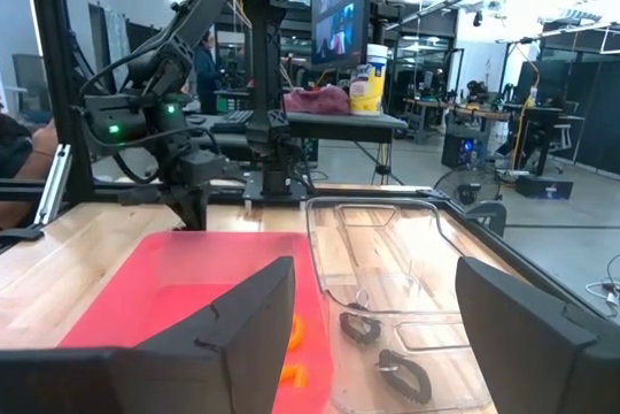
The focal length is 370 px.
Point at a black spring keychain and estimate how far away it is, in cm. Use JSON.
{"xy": [394, 361], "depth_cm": 36.0}
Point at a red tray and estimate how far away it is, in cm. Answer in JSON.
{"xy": [181, 269], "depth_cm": 44.3}
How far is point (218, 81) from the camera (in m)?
3.71
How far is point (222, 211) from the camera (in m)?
0.70
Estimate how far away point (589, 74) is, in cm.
472.9
